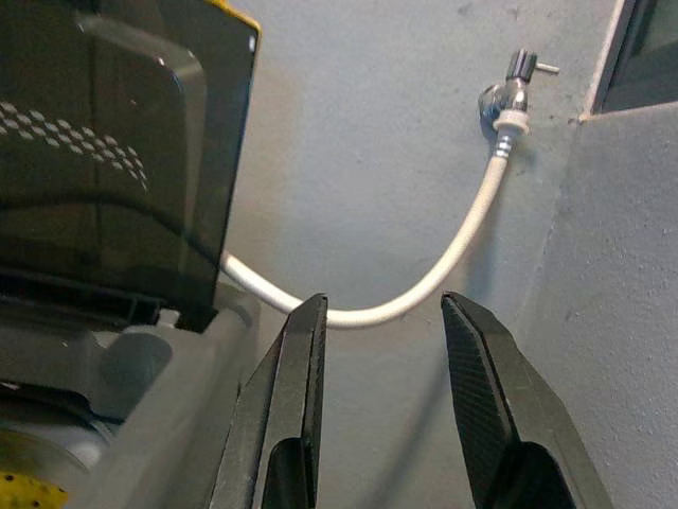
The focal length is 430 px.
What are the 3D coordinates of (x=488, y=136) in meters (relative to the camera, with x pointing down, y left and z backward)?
(-0.121, -0.160, -0.458)

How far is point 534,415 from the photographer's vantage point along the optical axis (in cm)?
7.0

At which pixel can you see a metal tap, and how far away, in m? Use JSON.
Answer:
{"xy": [511, 89], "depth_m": 0.407}

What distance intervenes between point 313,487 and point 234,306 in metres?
0.304

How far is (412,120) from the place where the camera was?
455mm

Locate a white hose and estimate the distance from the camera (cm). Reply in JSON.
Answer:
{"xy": [446, 270], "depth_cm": 39.1}

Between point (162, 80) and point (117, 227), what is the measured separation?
0.388ft

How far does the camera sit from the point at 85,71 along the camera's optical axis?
30.7 cm

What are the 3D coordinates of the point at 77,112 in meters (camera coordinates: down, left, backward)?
(-0.101, 0.192, -0.316)

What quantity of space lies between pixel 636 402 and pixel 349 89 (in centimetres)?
37.6

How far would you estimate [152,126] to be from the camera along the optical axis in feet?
1.040

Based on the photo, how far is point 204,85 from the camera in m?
0.309

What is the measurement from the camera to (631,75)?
40.7cm

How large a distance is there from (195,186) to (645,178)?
36.5 centimetres

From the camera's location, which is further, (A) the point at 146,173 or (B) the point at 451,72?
(B) the point at 451,72

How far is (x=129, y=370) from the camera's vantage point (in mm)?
322

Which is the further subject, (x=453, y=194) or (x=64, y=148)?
(x=453, y=194)

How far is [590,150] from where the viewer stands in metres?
0.431
